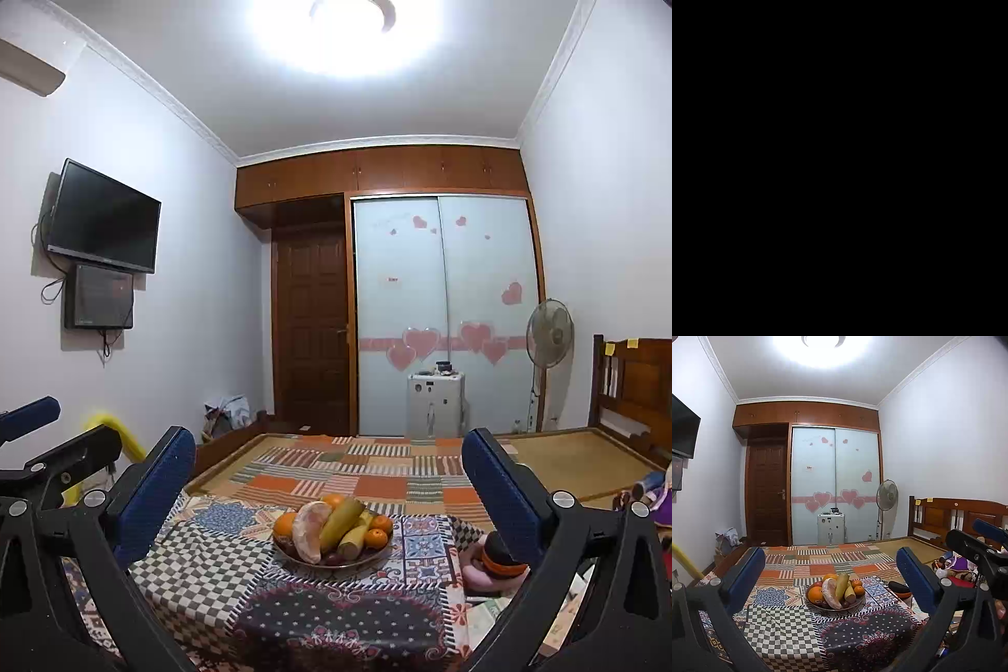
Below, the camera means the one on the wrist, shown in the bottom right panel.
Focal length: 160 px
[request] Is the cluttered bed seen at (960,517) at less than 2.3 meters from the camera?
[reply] Yes
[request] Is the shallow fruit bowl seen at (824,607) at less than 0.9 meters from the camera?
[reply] Yes
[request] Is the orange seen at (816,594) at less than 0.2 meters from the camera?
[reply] No
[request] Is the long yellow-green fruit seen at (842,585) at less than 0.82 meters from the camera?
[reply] Yes
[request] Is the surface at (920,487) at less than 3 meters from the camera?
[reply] Yes
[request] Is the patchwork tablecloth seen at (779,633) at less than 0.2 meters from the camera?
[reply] No
